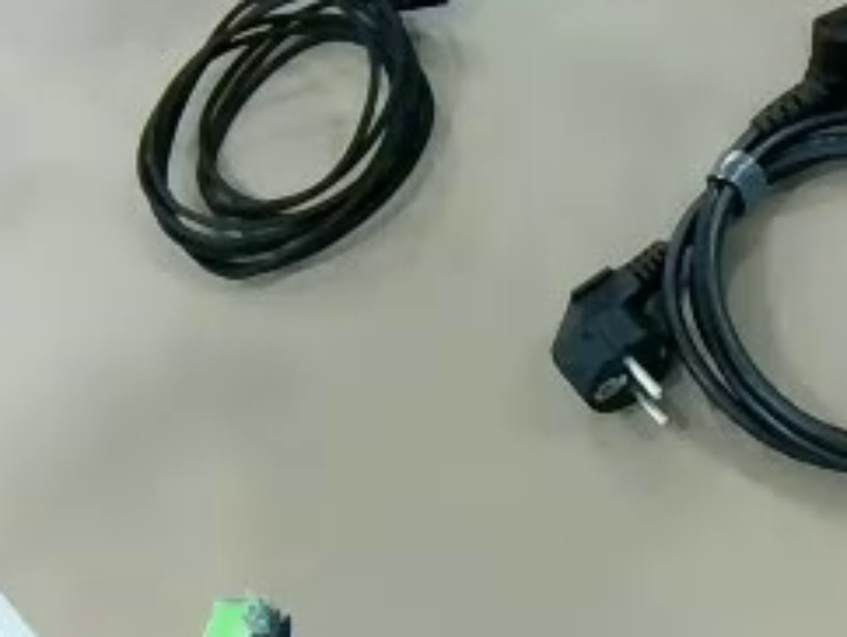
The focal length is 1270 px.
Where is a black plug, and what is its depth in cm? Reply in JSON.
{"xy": [610, 351], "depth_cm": 41.9}
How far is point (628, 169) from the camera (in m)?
0.489
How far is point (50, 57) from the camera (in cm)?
63.0
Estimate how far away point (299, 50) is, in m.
0.568
